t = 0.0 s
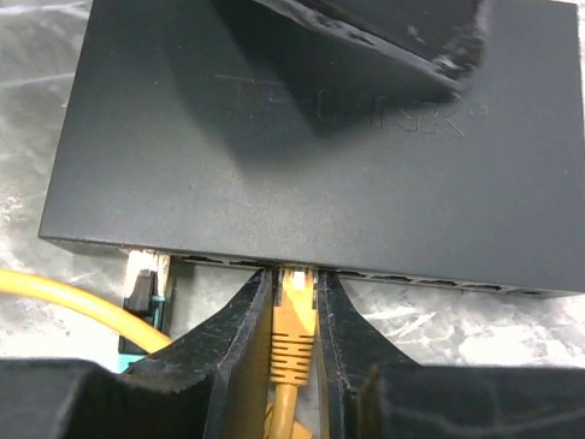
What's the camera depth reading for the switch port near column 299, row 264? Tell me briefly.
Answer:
About 13.1 centimeters from the camera.
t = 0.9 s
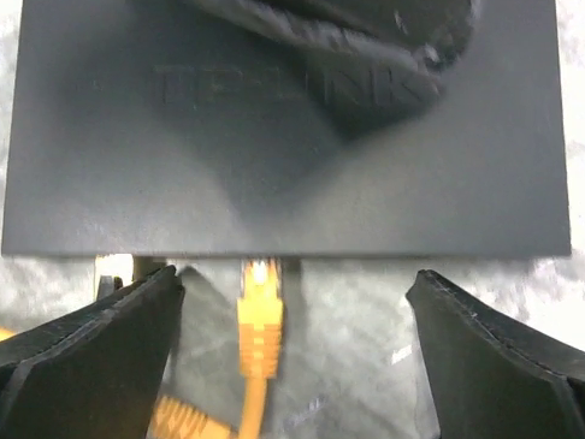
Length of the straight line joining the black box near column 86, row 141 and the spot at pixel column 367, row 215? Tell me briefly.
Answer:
About 8.2 centimeters.
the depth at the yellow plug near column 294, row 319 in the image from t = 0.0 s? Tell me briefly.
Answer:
Close to 13.3 centimeters.
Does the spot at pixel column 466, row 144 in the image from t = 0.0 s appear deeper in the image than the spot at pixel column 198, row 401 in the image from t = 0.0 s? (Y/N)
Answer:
Y
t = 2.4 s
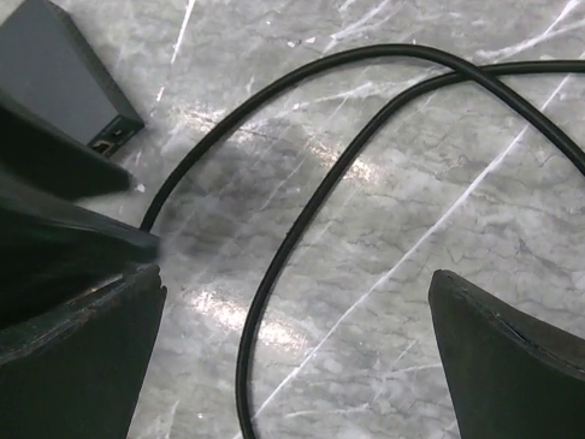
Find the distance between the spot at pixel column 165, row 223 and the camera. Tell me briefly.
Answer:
28.0 centimeters.
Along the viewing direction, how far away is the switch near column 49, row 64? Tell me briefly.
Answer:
I'd estimate 27.8 centimeters.
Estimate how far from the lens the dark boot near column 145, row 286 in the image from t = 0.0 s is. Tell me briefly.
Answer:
It's about 13.5 centimeters away.
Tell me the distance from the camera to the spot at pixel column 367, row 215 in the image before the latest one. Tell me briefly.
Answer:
That's 13.1 centimeters.
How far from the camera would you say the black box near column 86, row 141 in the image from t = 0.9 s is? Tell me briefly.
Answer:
I'd say 13.6 centimeters.
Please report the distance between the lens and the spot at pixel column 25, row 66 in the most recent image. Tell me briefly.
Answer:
28.2 centimeters, roughly.
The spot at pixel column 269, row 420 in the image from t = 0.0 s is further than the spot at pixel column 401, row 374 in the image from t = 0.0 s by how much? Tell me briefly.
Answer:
That's about 9.5 centimeters.
